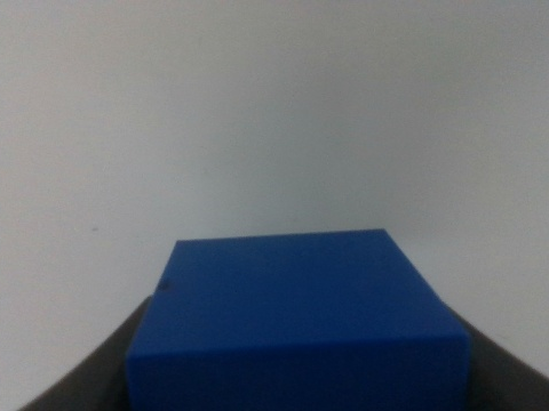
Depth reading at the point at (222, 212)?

about 0.16 meters

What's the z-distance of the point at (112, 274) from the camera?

about 0.16 meters

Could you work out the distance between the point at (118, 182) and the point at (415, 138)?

about 0.09 meters

